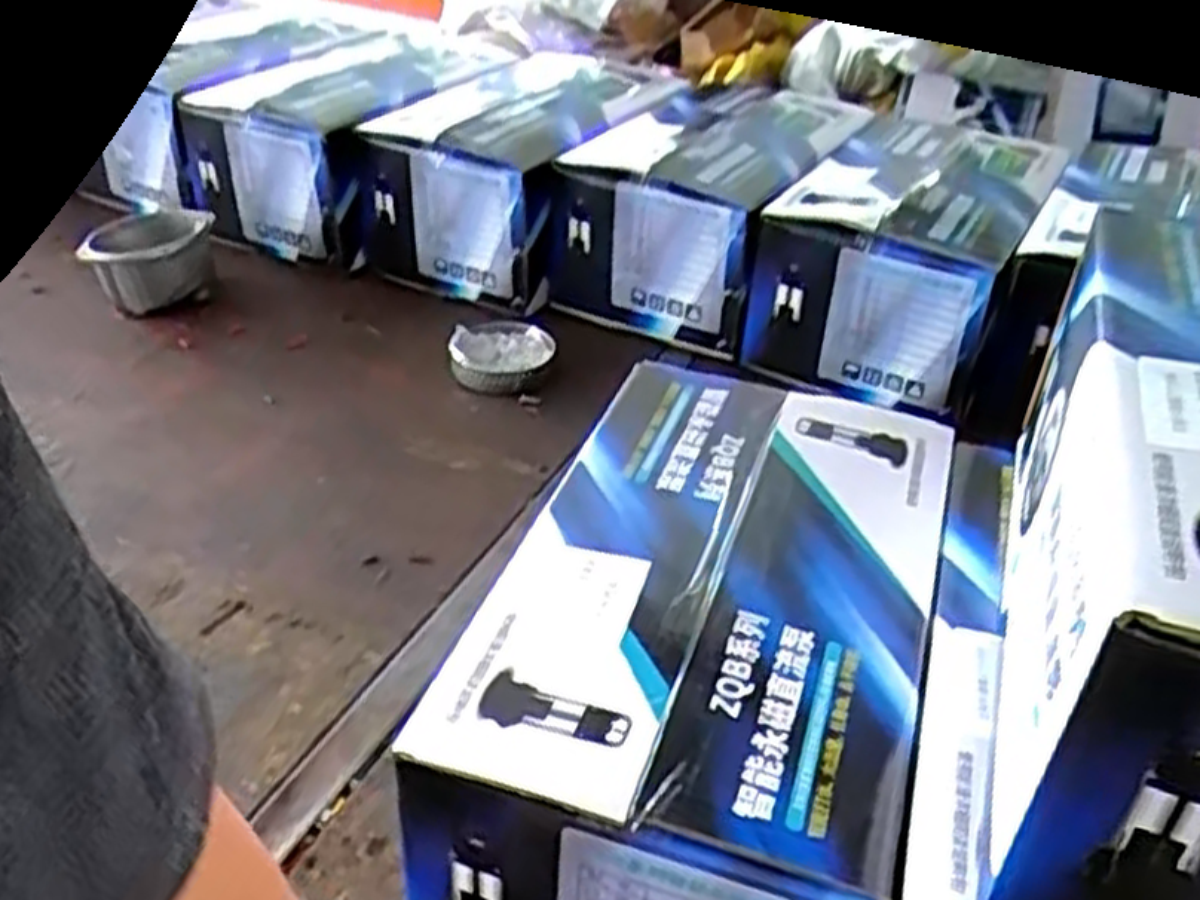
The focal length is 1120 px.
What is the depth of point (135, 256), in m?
1.234
